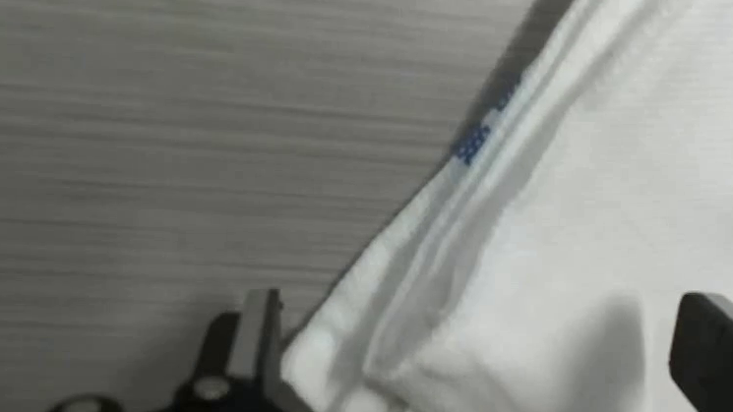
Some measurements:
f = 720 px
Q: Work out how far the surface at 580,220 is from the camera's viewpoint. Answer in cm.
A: 16.3
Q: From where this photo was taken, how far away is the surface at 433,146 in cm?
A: 17.2
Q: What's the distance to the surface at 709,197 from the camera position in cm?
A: 17.1
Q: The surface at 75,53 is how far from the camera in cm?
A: 15.1
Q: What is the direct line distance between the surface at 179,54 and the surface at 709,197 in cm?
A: 12.5
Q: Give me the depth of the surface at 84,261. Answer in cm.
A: 15.8
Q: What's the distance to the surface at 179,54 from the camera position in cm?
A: 15.5
